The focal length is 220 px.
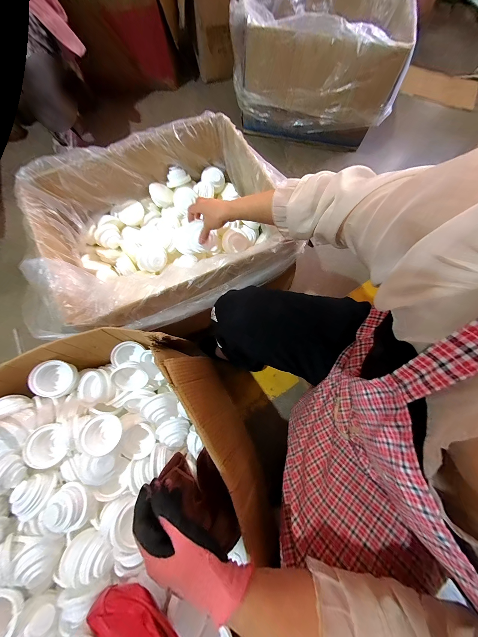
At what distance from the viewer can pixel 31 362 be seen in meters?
0.46

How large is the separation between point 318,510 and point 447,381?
32.1 cm

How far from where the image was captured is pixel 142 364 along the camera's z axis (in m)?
0.51

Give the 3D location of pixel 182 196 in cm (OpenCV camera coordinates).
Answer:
(-17.7, -38.6, 70.7)

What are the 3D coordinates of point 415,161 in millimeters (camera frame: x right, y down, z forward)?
(881, -785, 1119)

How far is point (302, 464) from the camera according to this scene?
1.260ft

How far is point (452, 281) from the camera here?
0.16 m

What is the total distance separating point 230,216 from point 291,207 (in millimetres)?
139

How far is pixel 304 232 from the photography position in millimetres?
398

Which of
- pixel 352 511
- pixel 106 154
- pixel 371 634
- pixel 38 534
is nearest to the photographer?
pixel 371 634

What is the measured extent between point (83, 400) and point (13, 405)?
0.12 meters

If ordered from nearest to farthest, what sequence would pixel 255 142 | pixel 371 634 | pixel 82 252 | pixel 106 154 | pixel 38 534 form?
pixel 371 634 → pixel 38 534 → pixel 106 154 → pixel 82 252 → pixel 255 142

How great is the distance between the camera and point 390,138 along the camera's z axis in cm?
109.5

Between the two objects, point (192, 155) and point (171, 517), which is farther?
point (192, 155)

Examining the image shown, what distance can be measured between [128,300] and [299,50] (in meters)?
1.00

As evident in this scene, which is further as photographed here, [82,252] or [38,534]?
[82,252]

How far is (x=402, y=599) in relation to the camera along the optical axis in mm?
244

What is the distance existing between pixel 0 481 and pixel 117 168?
2.433 feet

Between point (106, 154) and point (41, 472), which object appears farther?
point (106, 154)

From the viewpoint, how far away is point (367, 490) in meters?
0.37

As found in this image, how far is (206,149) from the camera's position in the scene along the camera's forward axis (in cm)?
69.1

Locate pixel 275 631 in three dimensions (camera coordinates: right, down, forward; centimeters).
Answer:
(3.7, 31.4, 22.5)

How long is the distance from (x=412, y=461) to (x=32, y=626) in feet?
2.06
